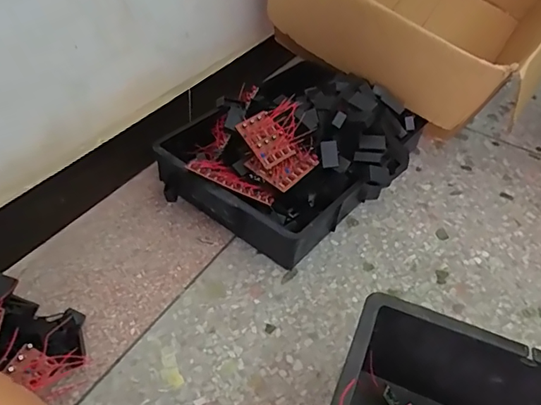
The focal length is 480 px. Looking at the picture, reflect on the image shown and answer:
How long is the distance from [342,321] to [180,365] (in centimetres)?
25.8

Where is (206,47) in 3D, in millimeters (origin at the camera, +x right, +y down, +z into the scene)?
(-139, -338, 1034)

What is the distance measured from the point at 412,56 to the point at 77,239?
691 millimetres

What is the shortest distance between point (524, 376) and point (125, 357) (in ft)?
1.701

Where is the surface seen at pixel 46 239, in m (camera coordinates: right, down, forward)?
(-0.377, 0.063, 0.812)

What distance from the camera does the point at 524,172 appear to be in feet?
3.567

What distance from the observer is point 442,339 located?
57.2cm

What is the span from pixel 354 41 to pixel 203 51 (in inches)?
12.72

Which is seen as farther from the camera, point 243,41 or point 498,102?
point 498,102

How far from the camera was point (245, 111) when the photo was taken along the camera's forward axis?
2.895 ft

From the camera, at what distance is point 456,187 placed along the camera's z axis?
40.51 inches

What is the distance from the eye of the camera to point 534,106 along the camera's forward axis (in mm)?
1281

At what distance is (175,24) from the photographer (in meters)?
0.965

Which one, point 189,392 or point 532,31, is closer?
point 189,392

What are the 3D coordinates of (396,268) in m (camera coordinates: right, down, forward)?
(0.223, 0.116, 0.846)

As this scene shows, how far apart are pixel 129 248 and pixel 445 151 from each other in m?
0.746

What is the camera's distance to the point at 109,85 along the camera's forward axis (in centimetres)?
86.1

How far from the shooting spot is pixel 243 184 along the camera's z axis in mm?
830

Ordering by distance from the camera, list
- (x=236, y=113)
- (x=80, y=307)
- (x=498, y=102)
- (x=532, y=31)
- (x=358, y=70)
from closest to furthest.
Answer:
(x=80, y=307), (x=236, y=113), (x=358, y=70), (x=532, y=31), (x=498, y=102)

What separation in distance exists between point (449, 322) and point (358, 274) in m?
0.271

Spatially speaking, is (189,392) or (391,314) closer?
(391,314)

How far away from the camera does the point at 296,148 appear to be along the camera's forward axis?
33.24 inches

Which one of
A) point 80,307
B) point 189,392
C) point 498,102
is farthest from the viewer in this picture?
point 498,102
